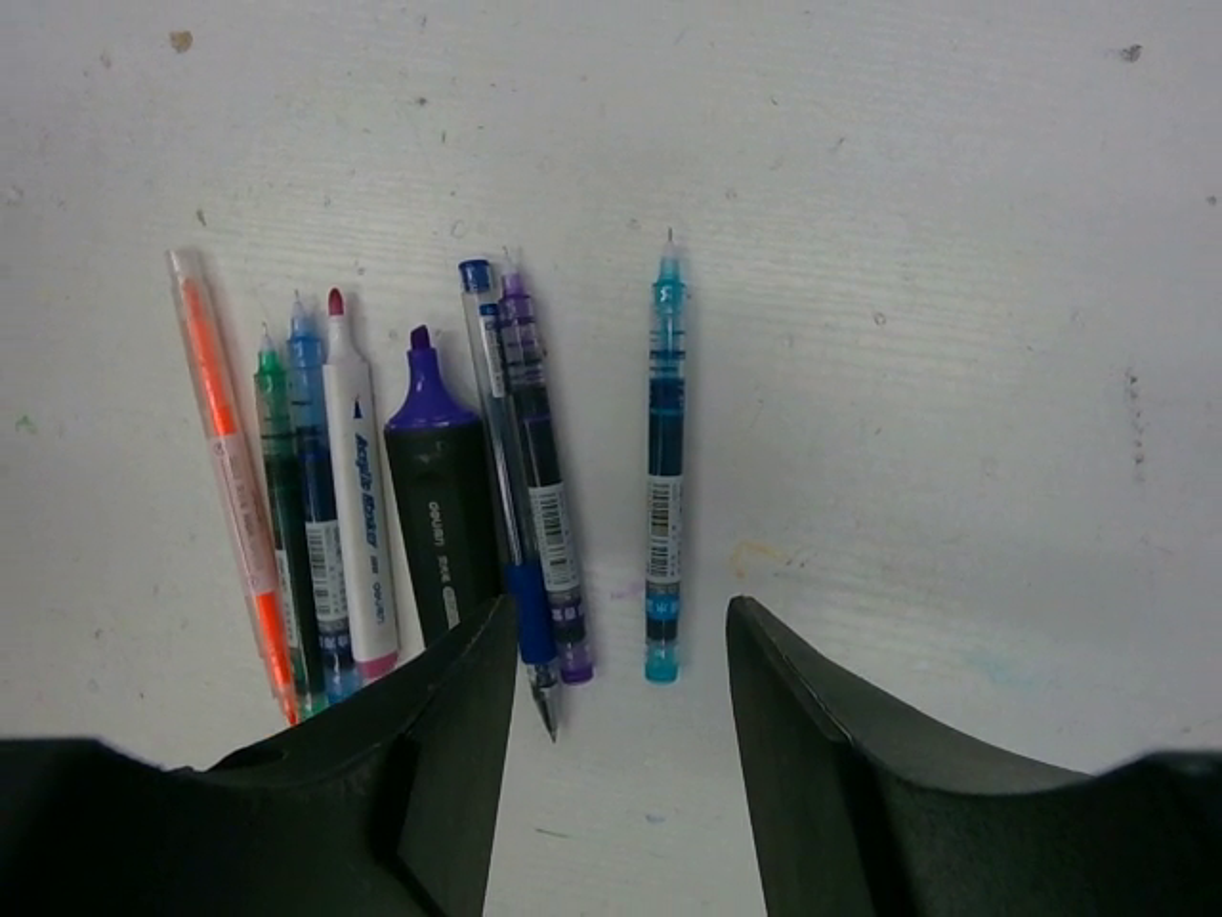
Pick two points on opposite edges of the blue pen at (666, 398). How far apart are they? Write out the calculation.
Actual size ≈ 12.2 cm
Endpoints: (662, 681), (669, 234)
Size in the image = √((669 - 662)² + (681 - 234)²) = 447 px
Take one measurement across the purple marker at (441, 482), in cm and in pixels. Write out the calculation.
Actual size ≈ 2.6 cm
Endpoints: (395, 491), (487, 474)
Size in the image = √((487 - 395)² + (491 - 474)²) = 94 px
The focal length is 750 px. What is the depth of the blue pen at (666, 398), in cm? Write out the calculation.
Depth = focal length · actual size / size in the image = 750 · 12.2 / 447 = 20.5 cm
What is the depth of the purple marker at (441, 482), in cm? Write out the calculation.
Depth = focal length · actual size / size in the image = 750 · 2.6 / 94 = 20.7 cm
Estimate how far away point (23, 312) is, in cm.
22.5
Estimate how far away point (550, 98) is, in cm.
19.6
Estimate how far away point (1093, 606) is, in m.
0.201
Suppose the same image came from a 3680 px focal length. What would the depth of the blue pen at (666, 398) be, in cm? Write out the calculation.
Depth = focal length · actual size / size in the image = 3680 · 12.2 / 447 = 100.4 cm
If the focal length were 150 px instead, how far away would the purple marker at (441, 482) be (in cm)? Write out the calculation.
Depth = focal length · actual size / size in the image = 150 · 2.6 / 94 = 4.1 cm
